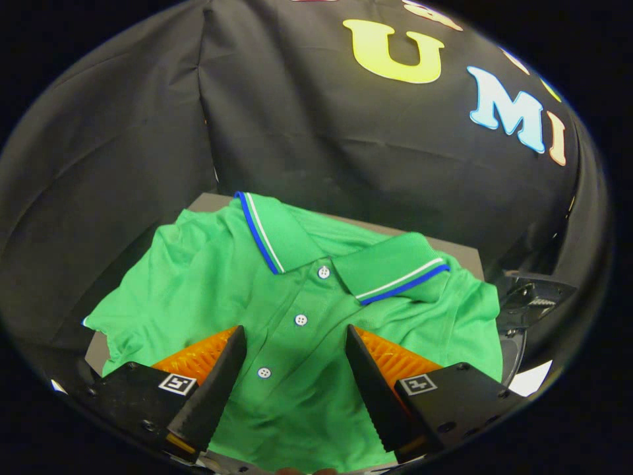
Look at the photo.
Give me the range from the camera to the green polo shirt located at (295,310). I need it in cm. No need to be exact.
The camera is 16 centimeters from the green polo shirt located at (295,310).
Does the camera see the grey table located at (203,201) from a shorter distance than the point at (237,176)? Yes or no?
yes
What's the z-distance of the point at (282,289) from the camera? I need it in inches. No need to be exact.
Estimated at 7 inches.
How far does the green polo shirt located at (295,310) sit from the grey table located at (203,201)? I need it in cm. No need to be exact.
They're about 23 centimeters apart.
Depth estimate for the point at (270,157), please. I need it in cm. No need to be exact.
Somewhere near 68 centimeters.
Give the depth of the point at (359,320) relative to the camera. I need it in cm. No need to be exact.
Looks like 15 centimeters.
